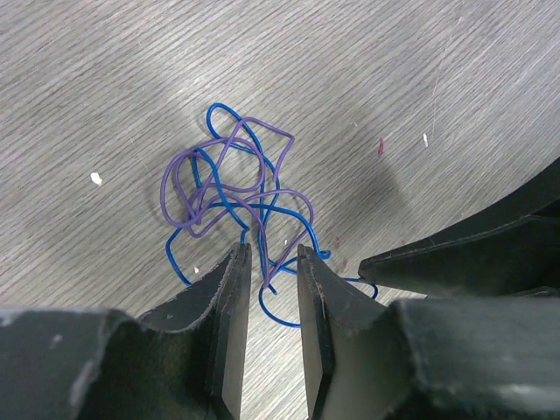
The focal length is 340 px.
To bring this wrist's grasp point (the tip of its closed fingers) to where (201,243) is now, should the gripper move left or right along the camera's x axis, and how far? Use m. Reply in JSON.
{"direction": "left", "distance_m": 0.036}

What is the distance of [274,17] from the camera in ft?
0.537

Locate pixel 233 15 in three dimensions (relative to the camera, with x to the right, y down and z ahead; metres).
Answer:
(-0.022, -0.090, 0.156)

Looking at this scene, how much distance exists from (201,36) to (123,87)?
0.041 m

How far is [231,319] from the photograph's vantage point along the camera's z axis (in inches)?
3.28

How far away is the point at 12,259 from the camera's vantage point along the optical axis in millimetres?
139

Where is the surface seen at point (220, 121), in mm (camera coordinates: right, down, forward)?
(-29, -43, 162)

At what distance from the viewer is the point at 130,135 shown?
148 mm

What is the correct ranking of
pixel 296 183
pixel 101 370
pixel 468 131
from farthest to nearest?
1. pixel 468 131
2. pixel 296 183
3. pixel 101 370

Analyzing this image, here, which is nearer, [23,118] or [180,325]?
[180,325]

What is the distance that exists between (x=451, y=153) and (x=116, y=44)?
20.2cm

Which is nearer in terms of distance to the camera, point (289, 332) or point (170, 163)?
point (170, 163)

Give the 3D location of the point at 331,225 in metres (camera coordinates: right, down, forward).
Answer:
(0.029, 0.008, 0.198)

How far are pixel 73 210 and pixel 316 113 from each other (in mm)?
124

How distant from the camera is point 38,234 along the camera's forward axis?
0.141 meters

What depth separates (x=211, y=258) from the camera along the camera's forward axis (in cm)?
17.3

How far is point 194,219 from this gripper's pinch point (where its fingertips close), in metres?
0.043

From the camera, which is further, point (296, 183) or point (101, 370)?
point (296, 183)

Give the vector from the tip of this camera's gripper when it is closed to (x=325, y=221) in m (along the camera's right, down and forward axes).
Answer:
(0.029, -0.013, 0.047)

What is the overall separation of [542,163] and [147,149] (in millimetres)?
290

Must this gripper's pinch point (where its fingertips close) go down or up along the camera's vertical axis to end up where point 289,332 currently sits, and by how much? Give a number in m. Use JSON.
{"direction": "down", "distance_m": 0.052}

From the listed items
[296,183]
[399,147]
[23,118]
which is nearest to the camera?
[23,118]

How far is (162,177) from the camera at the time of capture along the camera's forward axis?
0.156m

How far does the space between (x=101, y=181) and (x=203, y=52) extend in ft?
0.238

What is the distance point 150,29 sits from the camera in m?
0.144

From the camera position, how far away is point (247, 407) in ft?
0.647

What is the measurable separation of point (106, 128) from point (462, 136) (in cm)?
21.2
